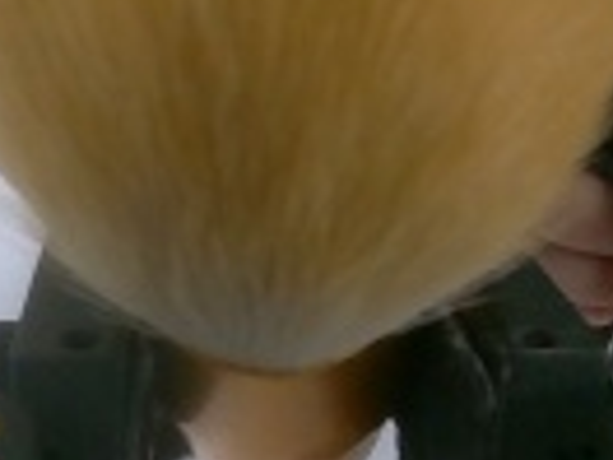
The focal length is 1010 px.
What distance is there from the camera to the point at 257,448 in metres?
0.093

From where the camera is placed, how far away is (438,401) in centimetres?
8.8

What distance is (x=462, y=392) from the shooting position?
0.083m

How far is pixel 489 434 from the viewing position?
0.258ft

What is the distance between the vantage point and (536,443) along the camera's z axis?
78 millimetres

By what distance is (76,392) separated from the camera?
0.076 m

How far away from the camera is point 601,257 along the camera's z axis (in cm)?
19.1
